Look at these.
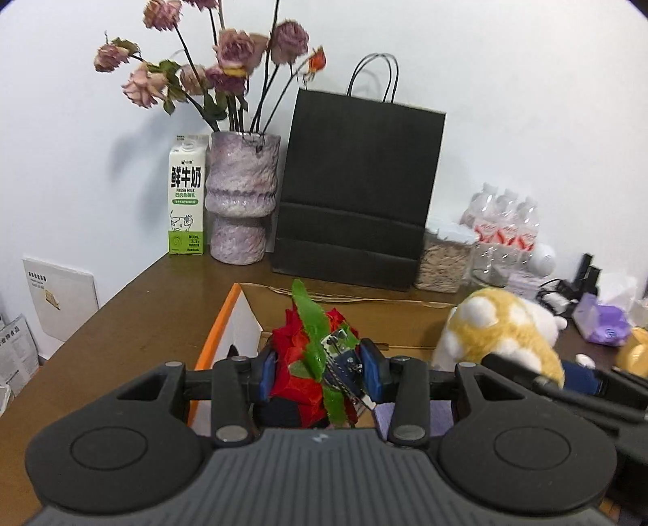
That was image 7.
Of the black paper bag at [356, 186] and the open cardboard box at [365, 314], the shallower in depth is the open cardboard box.
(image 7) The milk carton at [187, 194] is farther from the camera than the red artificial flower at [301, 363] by 40 centimeters.
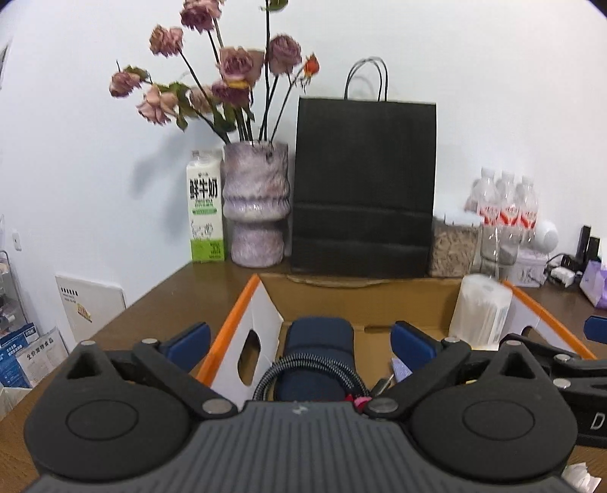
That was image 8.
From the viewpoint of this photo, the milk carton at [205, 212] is 56 centimeters away.
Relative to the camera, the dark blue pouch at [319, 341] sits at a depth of 27 centimeters.
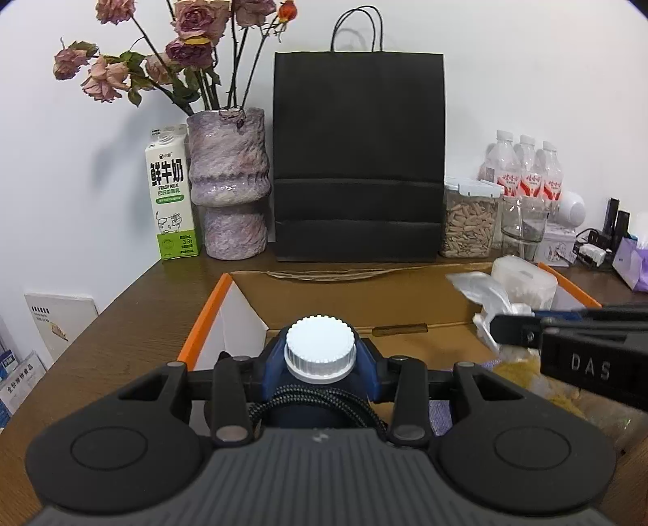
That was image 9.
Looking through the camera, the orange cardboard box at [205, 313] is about 20 centimeters away.
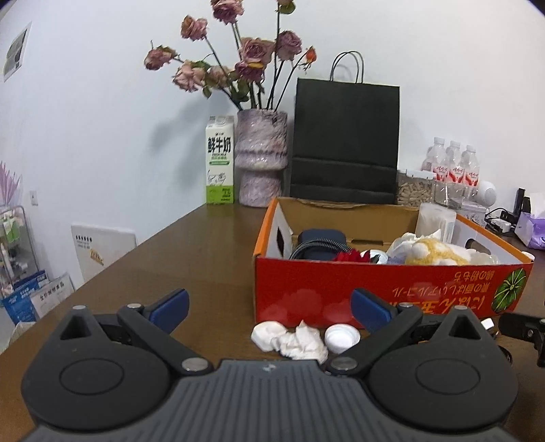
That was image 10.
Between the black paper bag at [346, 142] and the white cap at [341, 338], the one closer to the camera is the white cap.
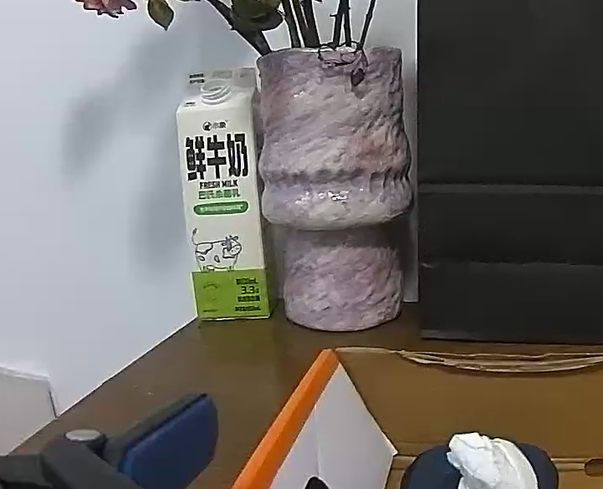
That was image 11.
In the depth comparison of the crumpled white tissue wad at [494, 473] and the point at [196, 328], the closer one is the crumpled white tissue wad at [494, 473].
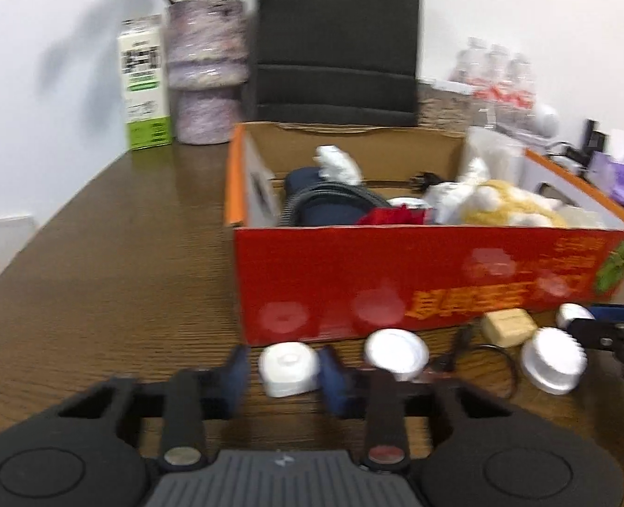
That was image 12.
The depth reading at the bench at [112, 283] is 22 centimeters.
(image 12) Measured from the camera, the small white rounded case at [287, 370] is 15 centimeters away.
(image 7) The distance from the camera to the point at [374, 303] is 36 centimeters.
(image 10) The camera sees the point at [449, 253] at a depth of 25 centimeters.
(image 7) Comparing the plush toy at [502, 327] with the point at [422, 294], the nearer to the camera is the plush toy at [502, 327].
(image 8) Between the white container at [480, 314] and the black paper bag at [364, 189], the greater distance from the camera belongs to the black paper bag.
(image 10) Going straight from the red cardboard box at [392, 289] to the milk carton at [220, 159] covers 55 centimeters.
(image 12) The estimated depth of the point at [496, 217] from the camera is 24 centimeters.
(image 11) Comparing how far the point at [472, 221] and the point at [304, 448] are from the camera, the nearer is the point at [304, 448].
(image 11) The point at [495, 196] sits 48 centimeters from the camera.
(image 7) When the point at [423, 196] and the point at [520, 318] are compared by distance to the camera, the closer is the point at [520, 318].
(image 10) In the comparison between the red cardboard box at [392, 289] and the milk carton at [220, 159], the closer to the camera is the red cardboard box.
